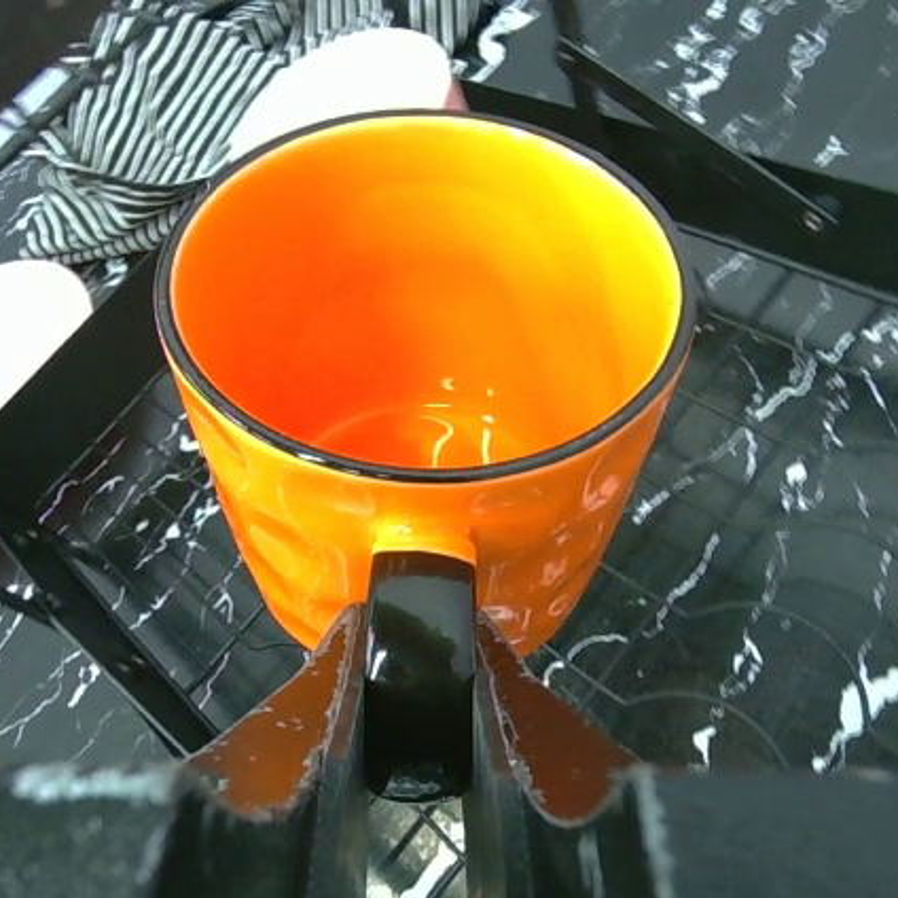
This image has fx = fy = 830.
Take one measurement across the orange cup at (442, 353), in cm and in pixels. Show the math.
True size ≈ 10.6 cm
Edge pixels: (352, 117), (551, 635)
Apparent size = √((551 − 352)² + (635 − 117)²) = 555 px
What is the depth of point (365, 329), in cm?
18.3
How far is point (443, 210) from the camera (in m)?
0.166
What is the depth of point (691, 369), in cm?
33.9
